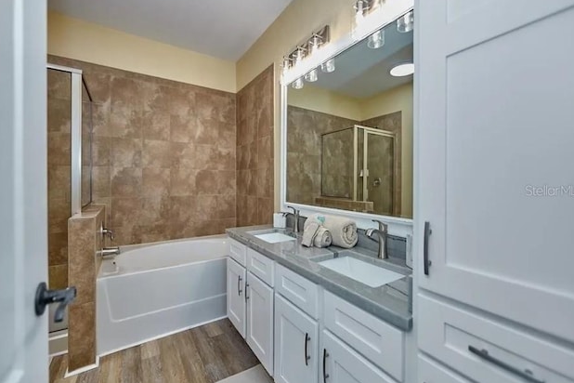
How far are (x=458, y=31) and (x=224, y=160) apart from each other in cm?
288

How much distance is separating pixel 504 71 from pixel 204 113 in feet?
9.92

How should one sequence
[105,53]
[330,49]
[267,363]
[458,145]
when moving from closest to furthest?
[458,145] → [267,363] → [330,49] → [105,53]

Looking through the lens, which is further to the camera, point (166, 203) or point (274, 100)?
point (166, 203)

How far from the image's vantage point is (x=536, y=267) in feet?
1.81

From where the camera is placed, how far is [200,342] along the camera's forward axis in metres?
2.08

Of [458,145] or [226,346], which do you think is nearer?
[458,145]

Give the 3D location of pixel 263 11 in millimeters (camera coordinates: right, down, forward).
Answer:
(-213, -1631, 2314)

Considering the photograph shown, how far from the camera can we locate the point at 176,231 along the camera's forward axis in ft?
9.86

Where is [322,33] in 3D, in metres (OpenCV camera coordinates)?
(0.26, -1.16, 1.87)

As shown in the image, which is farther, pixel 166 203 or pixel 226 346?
pixel 166 203

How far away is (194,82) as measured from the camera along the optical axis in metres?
3.07

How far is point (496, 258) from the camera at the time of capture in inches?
24.0

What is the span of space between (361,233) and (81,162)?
240 cm

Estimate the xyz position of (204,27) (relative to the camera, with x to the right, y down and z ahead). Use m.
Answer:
(-0.82, -1.64, 2.56)

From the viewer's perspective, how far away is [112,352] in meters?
1.96

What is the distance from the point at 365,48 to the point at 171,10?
6.06 feet

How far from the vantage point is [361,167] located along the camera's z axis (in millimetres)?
1652

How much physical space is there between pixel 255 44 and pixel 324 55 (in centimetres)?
128

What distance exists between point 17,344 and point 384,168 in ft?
5.04

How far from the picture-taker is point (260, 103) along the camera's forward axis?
2.72 m

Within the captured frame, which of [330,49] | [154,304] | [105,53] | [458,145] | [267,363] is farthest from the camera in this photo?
[105,53]

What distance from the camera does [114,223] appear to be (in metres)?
2.68
